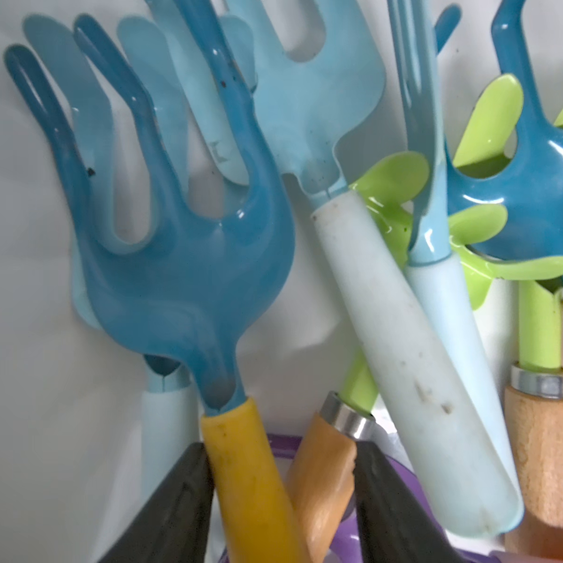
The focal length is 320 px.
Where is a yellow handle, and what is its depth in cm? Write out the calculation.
Pixel: (262, 532)
Opposite edges: (219, 499), (281, 479)
Apparent span = sqrt((281 - 219)^2 + (499 - 479)^2) = 65 px
Real span: about 1.7 cm
Depth = focal length * real span / apparent span = 320 * 1.7 / 65 = 8.4 cm
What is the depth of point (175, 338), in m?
0.093
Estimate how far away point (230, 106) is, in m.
0.097
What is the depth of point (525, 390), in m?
0.126
